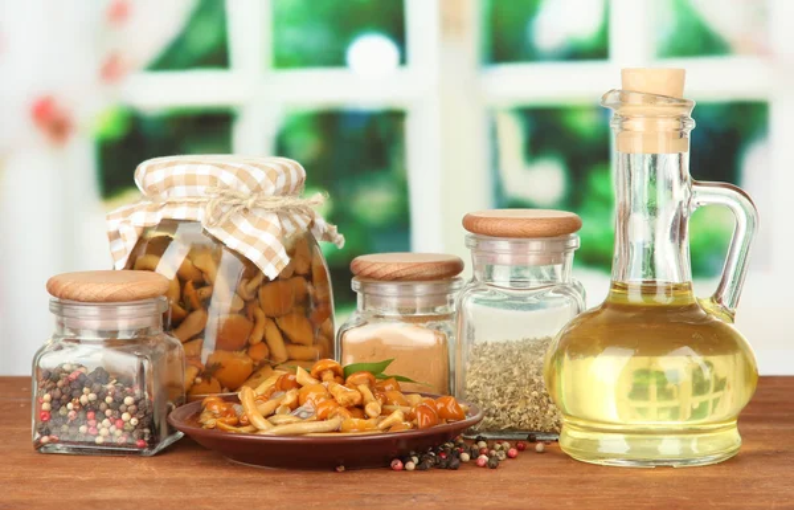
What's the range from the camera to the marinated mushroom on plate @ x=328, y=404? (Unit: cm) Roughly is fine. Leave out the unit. 96
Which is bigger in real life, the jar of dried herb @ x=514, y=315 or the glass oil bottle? glass oil bottle
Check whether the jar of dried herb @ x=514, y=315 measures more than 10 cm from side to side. No
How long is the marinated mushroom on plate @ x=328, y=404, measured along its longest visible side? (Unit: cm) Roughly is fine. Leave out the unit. 14
